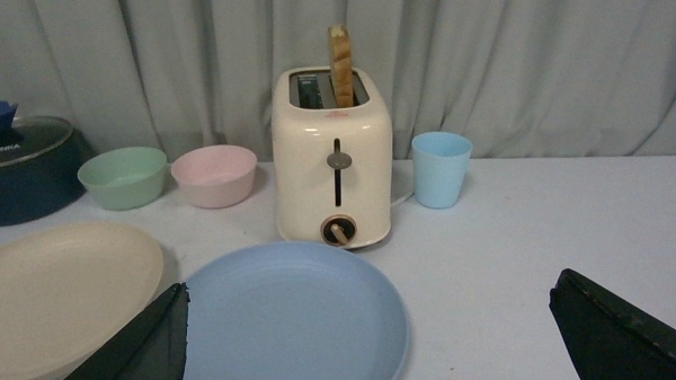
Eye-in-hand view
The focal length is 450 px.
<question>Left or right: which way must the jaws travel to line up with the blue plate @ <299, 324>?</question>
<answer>Left</answer>
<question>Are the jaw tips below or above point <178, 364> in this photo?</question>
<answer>Above</answer>
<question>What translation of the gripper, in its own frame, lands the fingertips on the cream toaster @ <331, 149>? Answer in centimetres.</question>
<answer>0.7 cm to the right, 12.3 cm down, 32.9 cm forward</answer>
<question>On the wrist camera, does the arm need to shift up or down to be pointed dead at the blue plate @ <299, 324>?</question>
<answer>Down</answer>
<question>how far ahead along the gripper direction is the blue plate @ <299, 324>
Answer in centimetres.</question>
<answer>22.8 cm</answer>
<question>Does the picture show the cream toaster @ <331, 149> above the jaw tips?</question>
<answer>Yes</answer>
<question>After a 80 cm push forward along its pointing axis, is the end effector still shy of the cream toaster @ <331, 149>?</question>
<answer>No</answer>
